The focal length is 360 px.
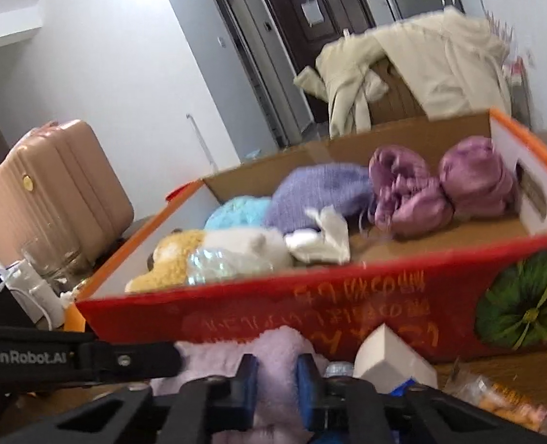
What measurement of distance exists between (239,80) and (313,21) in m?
1.72

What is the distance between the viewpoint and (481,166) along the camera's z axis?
21.9cm

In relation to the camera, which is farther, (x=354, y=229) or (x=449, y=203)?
(x=354, y=229)

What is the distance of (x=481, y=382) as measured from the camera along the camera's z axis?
0.12m

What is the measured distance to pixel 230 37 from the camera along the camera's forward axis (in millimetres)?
3087

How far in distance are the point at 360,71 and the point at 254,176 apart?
0.66 m

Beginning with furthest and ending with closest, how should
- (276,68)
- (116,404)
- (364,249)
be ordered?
(276,68), (364,249), (116,404)

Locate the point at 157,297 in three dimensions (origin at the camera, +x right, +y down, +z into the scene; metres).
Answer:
(-0.066, 0.041, 0.193)

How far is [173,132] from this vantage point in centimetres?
281.0

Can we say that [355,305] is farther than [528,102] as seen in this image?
No

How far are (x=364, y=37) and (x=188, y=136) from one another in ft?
7.02

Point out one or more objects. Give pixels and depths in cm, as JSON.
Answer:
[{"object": "snack wrapper", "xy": [502, 403], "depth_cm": 10.9}, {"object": "white block", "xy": [391, 359], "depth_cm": 13.7}, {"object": "red box", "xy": [324, 311], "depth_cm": 15.8}]

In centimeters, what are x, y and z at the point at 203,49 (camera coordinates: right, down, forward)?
(-55.3, -139.5, 260.0)

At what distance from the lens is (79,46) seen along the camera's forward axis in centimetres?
258.6

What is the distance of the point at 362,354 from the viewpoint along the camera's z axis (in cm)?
15.4

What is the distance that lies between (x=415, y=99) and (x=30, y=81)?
3.71 meters

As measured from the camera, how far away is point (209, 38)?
2.72 metres

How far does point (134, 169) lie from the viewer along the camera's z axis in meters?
3.09
